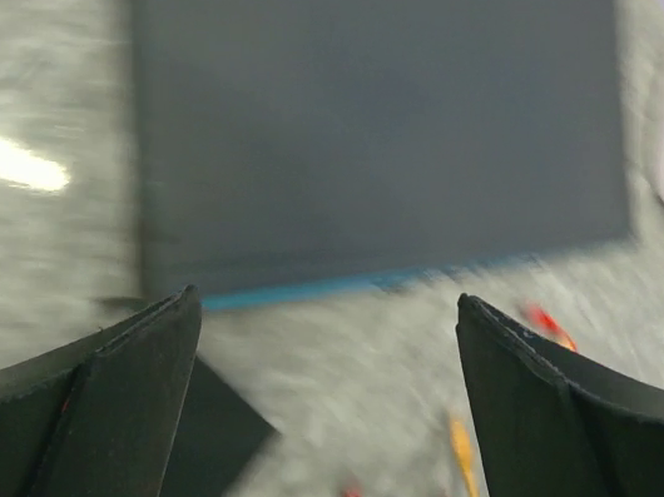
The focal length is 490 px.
Comparing the spot at <394, 38> with the spot at <124, 142>, the object at greater depth is the spot at <394, 38>.
The distance from the spot at <211, 358> to the spot at <394, 38> is 22.1 centimeters.
The spot at <211, 358> sits 28.0 centimeters from the camera.
